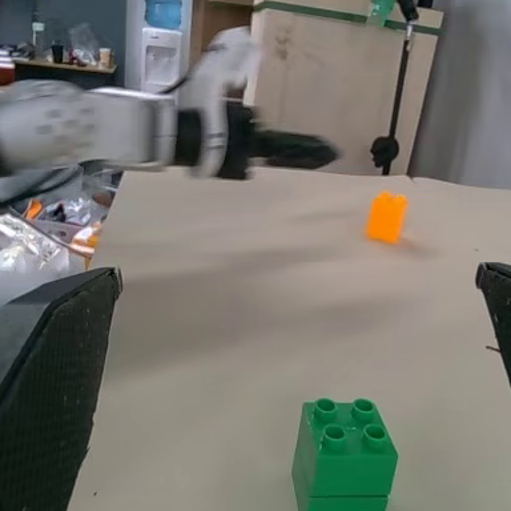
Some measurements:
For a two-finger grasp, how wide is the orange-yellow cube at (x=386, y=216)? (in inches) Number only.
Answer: 1.4
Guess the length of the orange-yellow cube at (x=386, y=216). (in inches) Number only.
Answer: 2.0
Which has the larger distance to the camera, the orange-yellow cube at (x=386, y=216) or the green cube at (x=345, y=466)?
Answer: orange-yellow cube
